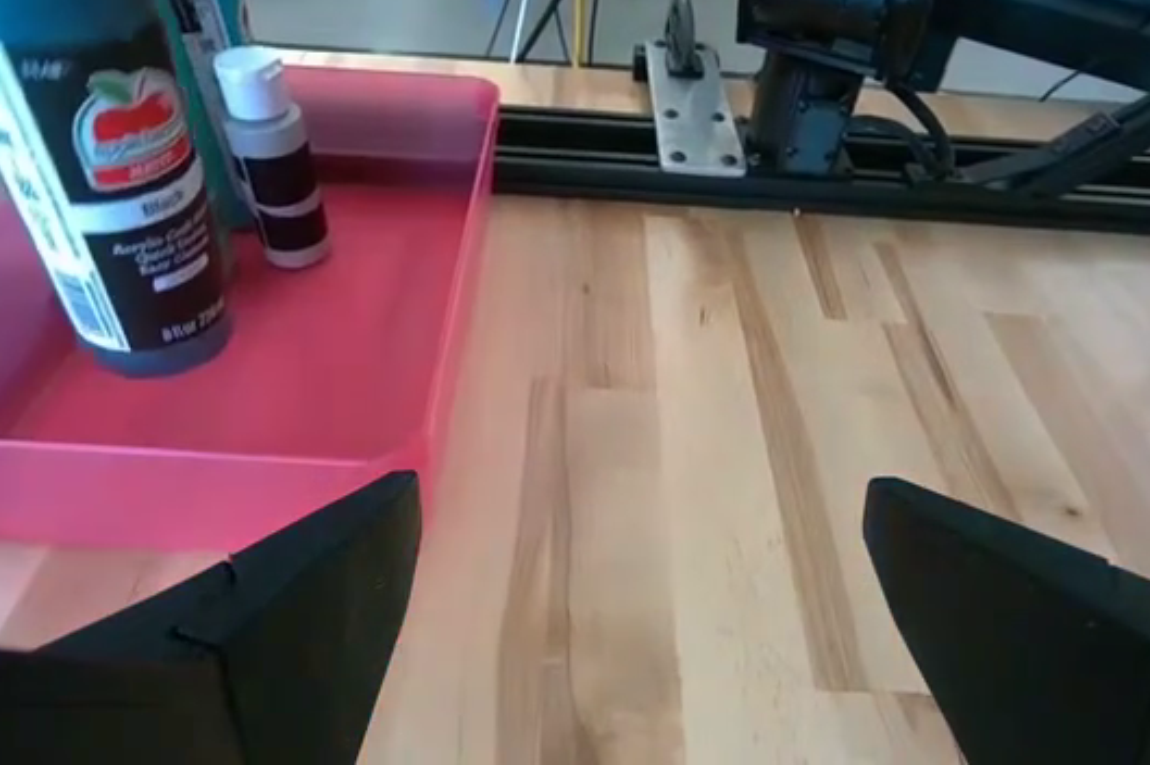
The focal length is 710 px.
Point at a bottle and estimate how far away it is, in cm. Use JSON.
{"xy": [51, 46], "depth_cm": 19.7}
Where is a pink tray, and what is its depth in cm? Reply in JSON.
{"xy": [42, 450], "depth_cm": 19.3}
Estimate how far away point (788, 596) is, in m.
0.25
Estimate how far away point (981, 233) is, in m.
0.42
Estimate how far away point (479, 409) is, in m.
0.30
